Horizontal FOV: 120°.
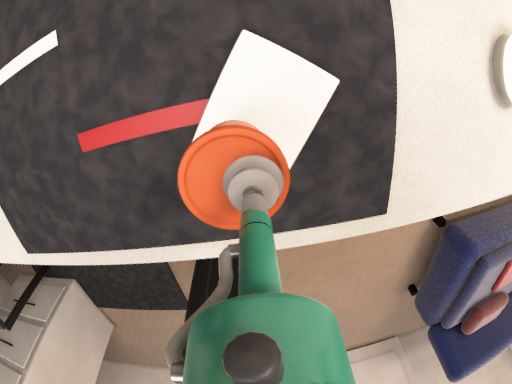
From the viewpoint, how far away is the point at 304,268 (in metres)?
1.526

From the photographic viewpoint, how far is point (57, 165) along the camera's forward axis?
366 mm

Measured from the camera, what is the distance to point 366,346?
2.221 m

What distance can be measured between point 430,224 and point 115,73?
6.218 feet

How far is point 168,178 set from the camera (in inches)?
15.54

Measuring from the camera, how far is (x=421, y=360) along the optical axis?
189.8 centimetres

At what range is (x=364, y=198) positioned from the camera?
1.418 ft

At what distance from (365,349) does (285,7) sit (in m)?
3.059

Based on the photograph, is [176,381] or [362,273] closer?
[176,381]

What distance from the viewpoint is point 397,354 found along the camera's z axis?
6.597 feet

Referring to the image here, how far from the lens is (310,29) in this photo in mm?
293

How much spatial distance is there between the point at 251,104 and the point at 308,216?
8.95 inches

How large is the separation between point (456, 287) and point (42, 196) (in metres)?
2.004

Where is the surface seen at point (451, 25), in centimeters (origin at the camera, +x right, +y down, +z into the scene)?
(36.4, -31.0, 27.4)

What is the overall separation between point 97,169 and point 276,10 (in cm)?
39.5

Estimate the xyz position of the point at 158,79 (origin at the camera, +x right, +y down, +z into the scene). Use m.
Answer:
(-0.145, -0.167, 0.317)

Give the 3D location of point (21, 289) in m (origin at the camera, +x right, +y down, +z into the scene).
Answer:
(-2.125, 0.884, 1.355)

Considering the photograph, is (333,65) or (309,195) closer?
(333,65)

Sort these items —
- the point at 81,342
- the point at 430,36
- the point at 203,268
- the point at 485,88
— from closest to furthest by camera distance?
the point at 430,36, the point at 485,88, the point at 203,268, the point at 81,342

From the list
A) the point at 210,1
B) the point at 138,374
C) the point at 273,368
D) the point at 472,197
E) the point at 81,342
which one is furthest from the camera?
the point at 138,374

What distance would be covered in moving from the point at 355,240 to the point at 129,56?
149.6 cm

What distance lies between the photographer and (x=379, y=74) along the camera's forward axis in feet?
1.065

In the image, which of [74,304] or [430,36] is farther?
[74,304]
